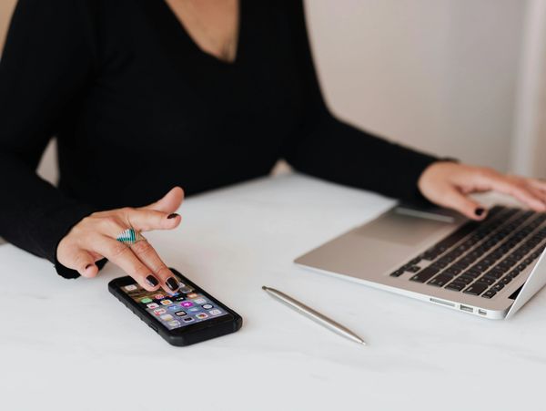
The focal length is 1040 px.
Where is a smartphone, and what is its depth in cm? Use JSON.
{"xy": [177, 311], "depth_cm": 103.5}
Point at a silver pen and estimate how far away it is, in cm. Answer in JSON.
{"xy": [314, 315], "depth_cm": 104.5}
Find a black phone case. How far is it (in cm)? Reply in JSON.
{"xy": [184, 332], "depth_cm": 99.4}
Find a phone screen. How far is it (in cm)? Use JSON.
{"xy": [175, 305], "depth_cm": 104.8}
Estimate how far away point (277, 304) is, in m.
1.08
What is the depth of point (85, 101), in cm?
141.3
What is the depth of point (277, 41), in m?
1.56
